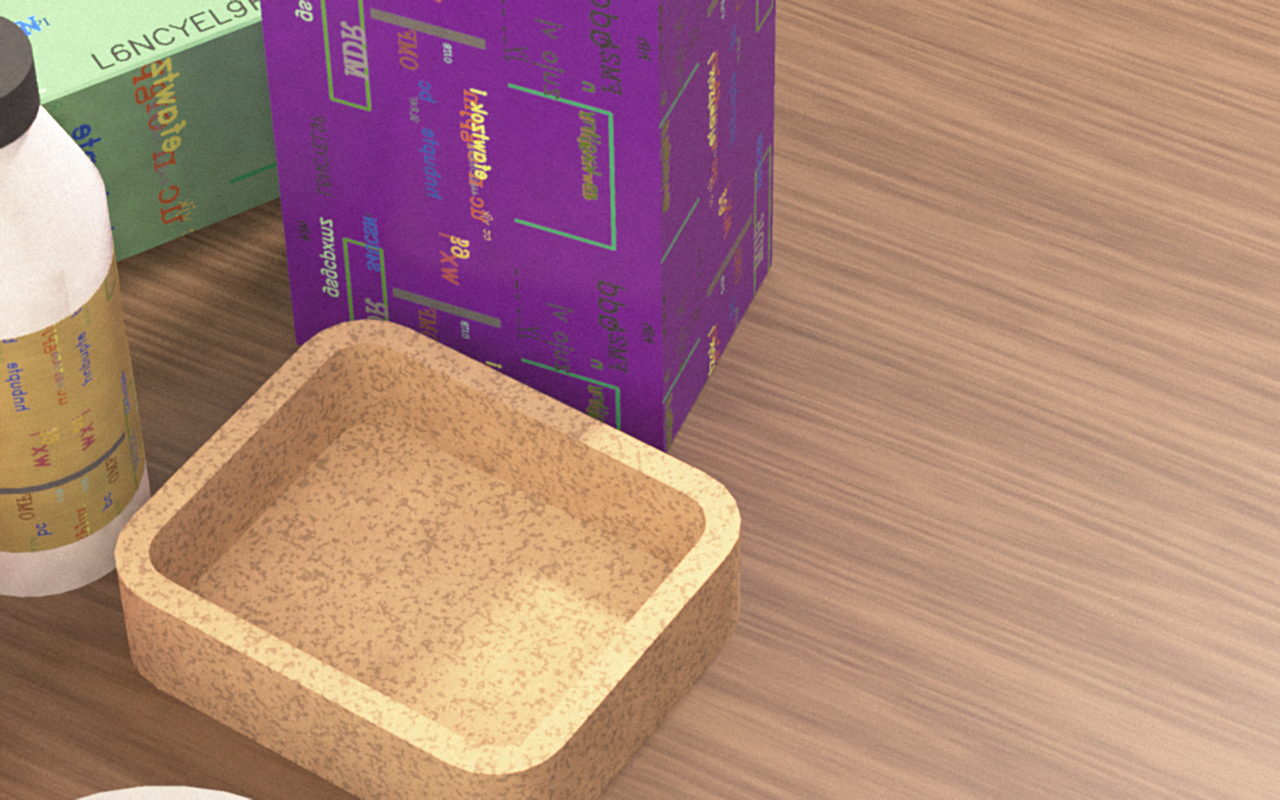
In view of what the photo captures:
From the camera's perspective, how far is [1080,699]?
901 millimetres

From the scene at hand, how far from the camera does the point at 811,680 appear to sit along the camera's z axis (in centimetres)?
90.6

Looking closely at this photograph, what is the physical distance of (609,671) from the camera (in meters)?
0.870

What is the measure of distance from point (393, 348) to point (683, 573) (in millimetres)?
93

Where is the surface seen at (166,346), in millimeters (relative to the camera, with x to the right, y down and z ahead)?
(-111, -13, 976)

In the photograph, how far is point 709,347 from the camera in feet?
3.149

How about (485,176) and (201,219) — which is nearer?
(485,176)

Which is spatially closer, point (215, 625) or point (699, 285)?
point (215, 625)

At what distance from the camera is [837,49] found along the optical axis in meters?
1.043

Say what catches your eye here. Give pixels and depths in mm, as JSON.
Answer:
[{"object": "tray", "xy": [430, 577], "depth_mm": 923}]

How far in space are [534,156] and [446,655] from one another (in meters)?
0.110

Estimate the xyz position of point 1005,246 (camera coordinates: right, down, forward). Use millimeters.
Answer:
(87, -37, 995)

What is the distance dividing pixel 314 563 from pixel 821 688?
0.383 ft

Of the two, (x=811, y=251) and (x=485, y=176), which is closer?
(x=485, y=176)

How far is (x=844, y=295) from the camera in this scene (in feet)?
3.231

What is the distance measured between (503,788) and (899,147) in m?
0.234

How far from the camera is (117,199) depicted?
3.218ft

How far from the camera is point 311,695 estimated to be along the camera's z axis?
2.853ft
